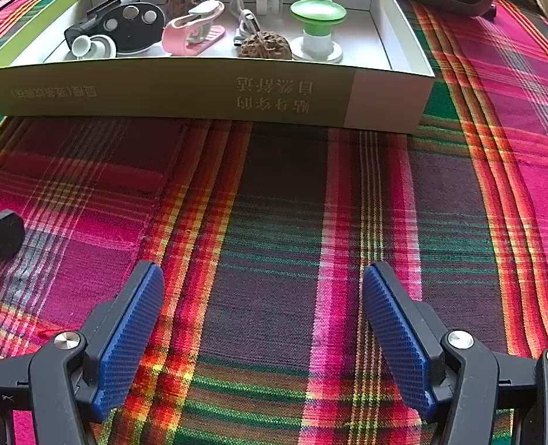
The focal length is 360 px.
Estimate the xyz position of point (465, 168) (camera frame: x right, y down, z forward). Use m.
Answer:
(0.095, -0.024, 0.159)

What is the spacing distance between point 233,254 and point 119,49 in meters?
0.157

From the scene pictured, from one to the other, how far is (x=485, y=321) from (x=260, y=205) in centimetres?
10.1

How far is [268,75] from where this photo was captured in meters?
0.145

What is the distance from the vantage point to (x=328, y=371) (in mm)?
111

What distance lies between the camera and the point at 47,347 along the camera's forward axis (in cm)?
6.9

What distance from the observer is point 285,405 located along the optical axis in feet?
0.342

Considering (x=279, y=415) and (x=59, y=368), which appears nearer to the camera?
(x=59, y=368)

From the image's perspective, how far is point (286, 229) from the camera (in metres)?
0.140

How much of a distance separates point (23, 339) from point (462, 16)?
0.388 meters

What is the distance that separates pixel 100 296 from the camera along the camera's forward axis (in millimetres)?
121

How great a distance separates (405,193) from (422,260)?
0.107 ft

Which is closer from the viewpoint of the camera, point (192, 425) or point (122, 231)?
point (192, 425)

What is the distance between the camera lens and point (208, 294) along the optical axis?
124 mm

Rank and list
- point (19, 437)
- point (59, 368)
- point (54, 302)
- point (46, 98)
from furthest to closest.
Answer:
point (46, 98) → point (54, 302) → point (19, 437) → point (59, 368)

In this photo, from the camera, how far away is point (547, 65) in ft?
0.758

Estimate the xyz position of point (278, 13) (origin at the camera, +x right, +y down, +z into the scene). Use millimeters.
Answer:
(4, -148, 227)

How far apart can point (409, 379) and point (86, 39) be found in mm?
213

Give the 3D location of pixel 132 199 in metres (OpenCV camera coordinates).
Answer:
(-0.060, -0.009, 0.145)

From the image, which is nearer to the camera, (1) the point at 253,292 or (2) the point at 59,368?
(2) the point at 59,368

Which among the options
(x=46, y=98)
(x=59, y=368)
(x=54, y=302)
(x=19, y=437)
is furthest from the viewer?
(x=46, y=98)

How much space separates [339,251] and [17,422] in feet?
0.450

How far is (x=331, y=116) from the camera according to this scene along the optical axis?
0.162m
